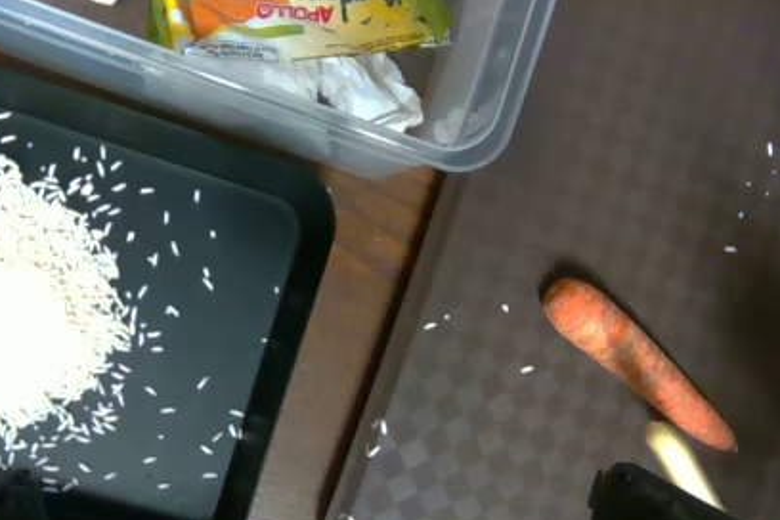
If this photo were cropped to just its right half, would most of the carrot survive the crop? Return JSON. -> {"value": "yes"}
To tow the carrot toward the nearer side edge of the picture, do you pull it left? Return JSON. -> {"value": "no"}
